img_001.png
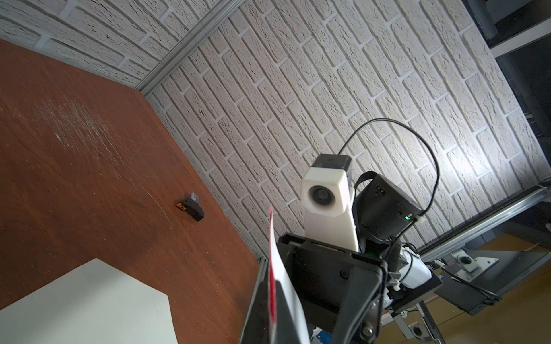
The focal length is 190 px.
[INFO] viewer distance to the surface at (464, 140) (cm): 60.7
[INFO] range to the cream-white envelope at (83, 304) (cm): 24.4
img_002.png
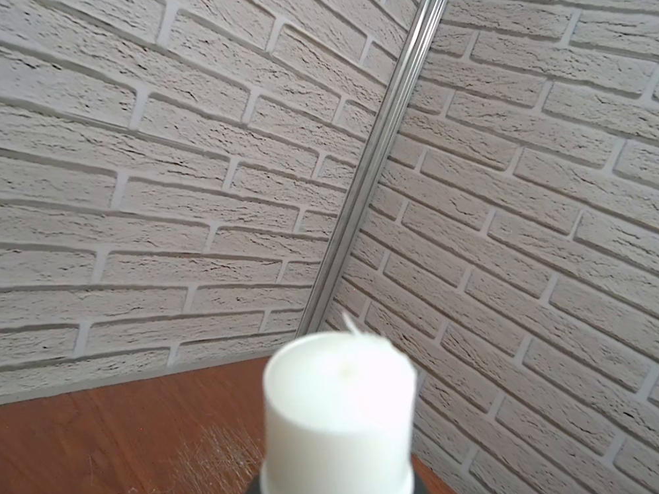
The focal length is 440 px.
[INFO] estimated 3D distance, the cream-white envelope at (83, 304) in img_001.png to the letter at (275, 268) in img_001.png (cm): 30.3
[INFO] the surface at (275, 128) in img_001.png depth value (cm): 67.8
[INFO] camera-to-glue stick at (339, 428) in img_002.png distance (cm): 6.2
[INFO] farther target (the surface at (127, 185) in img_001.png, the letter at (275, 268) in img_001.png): surface at (127, 185) in img_001.png
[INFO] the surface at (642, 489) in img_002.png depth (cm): 55.6
